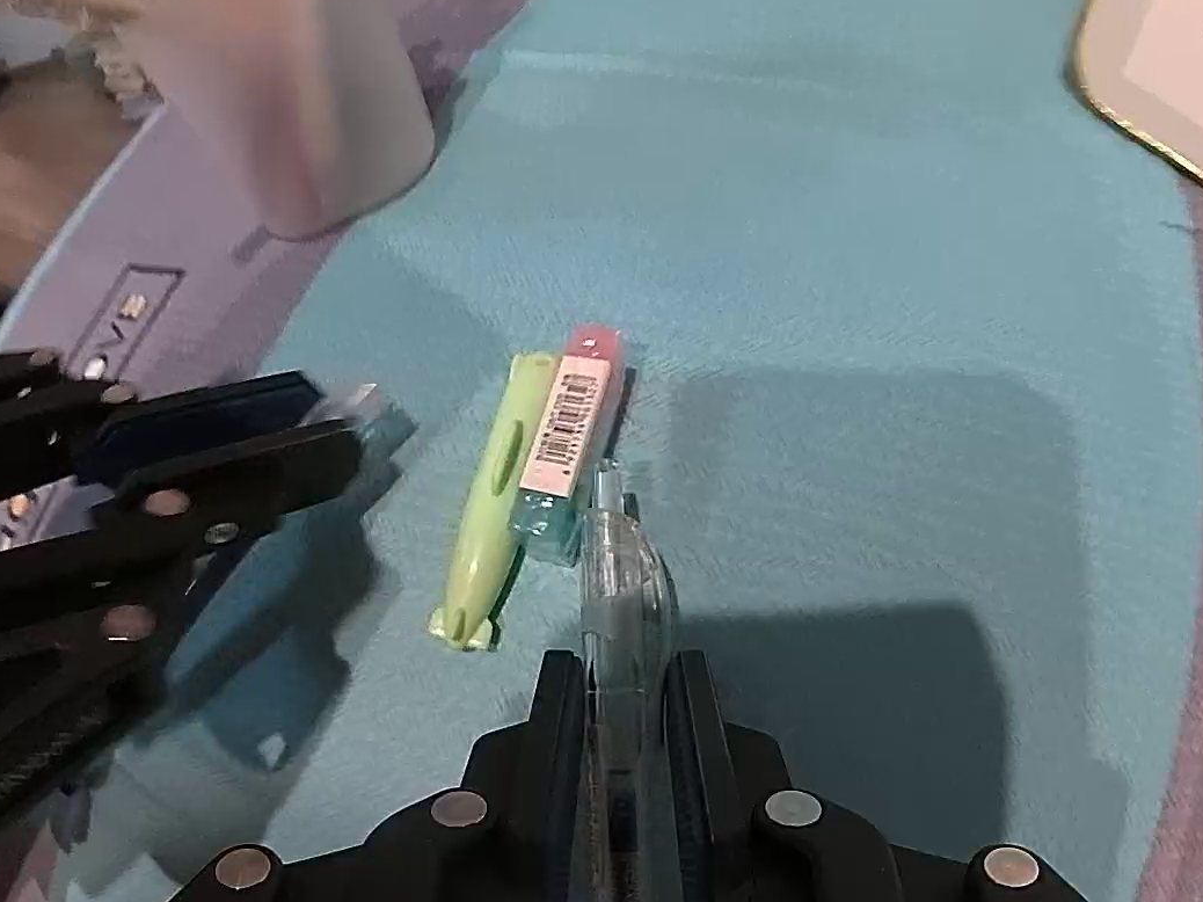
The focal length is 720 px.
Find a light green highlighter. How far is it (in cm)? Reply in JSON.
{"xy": [482, 546], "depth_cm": 14.3}
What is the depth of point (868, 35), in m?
0.21
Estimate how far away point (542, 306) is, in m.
0.18
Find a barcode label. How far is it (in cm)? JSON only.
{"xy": [566, 426], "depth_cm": 14.2}
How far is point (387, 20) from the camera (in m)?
0.17
